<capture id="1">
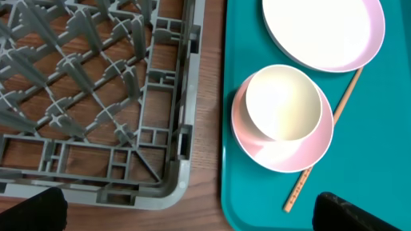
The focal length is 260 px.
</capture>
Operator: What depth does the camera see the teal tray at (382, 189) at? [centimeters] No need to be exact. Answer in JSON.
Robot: {"answer_cm": 35}
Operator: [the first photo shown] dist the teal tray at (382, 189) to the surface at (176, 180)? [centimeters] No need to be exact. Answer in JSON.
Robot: {"answer_cm": 29}
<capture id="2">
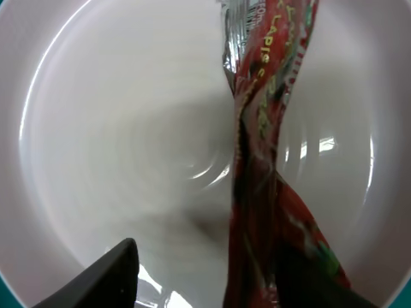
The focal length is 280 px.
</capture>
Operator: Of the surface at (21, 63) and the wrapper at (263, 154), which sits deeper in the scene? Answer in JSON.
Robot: {"answer": "surface at (21, 63)"}
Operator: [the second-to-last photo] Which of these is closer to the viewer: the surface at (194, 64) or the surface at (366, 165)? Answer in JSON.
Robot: {"answer": "surface at (194, 64)"}
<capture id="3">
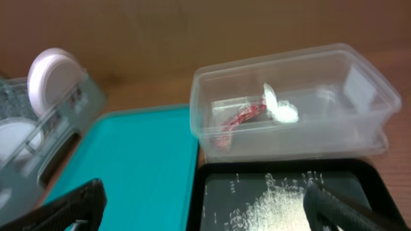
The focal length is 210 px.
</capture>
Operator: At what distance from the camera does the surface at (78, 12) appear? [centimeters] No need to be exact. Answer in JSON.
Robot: {"answer_cm": 57}
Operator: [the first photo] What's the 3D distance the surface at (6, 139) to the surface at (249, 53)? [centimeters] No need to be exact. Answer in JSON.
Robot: {"answer_cm": 31}
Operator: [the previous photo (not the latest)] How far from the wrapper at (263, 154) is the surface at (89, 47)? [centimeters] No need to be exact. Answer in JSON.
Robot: {"answer_cm": 9}
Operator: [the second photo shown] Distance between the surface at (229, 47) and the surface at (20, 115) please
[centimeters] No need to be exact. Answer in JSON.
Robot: {"answer_cm": 10}
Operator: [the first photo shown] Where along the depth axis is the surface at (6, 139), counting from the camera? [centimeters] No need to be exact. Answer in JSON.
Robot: {"answer_cm": 27}
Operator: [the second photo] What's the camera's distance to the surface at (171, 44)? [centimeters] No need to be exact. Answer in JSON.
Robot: {"answer_cm": 12}
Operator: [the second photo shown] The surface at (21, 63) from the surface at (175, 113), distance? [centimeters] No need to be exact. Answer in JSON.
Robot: {"answer_cm": 7}
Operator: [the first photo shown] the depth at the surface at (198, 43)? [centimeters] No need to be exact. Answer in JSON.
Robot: {"answer_cm": 24}
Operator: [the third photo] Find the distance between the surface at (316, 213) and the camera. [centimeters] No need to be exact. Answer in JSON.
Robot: {"answer_cm": 9}
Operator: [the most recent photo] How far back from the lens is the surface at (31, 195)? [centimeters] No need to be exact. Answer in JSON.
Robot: {"answer_cm": 43}
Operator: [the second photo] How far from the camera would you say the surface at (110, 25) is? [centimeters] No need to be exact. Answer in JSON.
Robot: {"answer_cm": 12}
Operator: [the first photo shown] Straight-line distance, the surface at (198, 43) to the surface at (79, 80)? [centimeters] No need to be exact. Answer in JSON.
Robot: {"answer_cm": 12}
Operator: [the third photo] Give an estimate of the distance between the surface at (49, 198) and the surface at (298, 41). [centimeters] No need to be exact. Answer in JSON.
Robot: {"answer_cm": 70}
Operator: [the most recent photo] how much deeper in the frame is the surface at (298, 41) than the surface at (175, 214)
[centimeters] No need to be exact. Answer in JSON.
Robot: {"answer_cm": 22}
